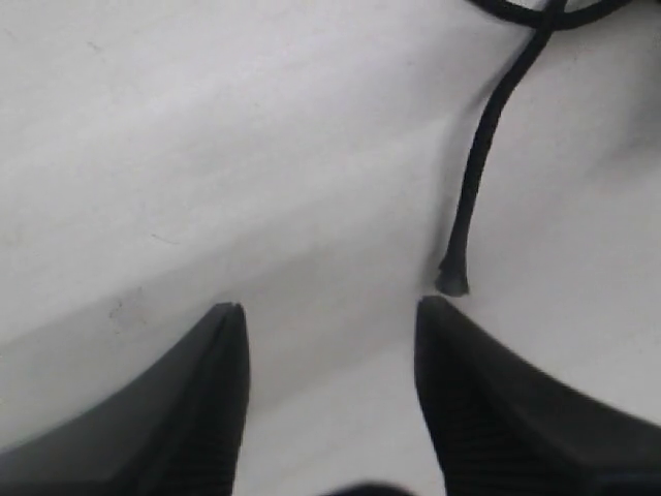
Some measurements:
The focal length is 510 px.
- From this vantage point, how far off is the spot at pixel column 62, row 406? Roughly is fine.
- Roughly 216mm.
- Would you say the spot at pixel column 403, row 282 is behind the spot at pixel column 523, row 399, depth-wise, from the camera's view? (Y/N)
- Y
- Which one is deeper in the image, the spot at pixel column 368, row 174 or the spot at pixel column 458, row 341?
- The spot at pixel column 368, row 174 sits farther back.
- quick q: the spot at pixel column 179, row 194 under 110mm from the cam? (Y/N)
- N
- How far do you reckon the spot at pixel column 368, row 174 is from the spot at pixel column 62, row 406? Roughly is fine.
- Somewhere around 163mm.
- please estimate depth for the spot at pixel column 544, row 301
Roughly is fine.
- 246mm from the camera.
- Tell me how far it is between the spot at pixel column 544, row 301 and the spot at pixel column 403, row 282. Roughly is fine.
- Somewhere around 72mm.
